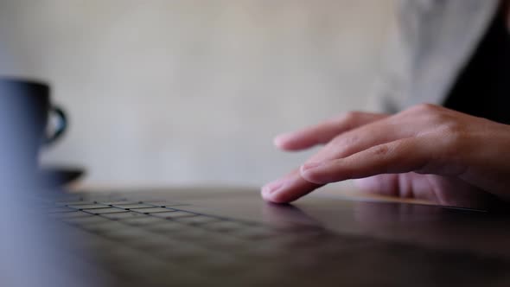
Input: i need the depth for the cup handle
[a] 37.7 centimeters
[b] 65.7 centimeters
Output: [b]
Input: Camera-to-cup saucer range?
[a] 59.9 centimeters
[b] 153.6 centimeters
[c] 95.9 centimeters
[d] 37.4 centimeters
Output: [a]
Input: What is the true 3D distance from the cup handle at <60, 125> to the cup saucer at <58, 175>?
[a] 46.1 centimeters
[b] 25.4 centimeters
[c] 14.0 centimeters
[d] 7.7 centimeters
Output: [d]
